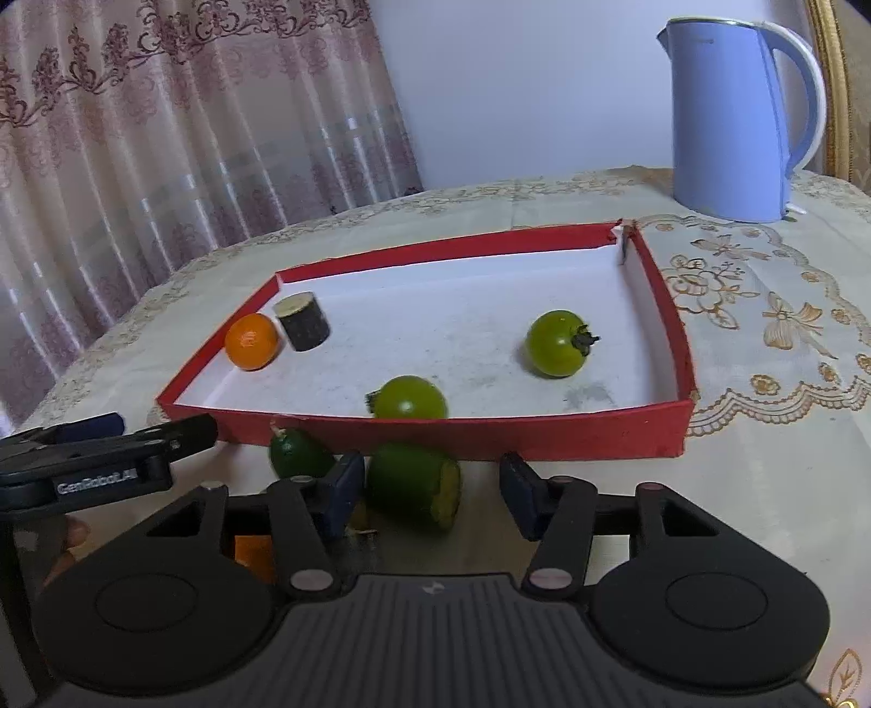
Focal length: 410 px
**Question:** If y increases upward from the bottom of the image, is the y of the blue electric kettle minus the y of the green fruit @ <560, 340> negative or positive?
**Answer:** Positive

**Question:** Were the two exactly the same model, which would appear bigger in this gripper's view, the blue electric kettle or the green fruit @ <560, 340>?
**Answer:** The green fruit

**Question:** Of two statements, 'the blue electric kettle is left of the centre' and 'the blue electric kettle is right of the centre', which is false, the first or the second?
**Answer:** The first

**Question:** In a depth map from this camera where larger values mean farther, would the green fruit @ <560, 340> have a smaller value than the blue electric kettle?
**Answer:** Yes

**Question:** From the camera's view, can you rule out the blue electric kettle being to the right of the green fruit @ <560, 340>?
**Answer:** No

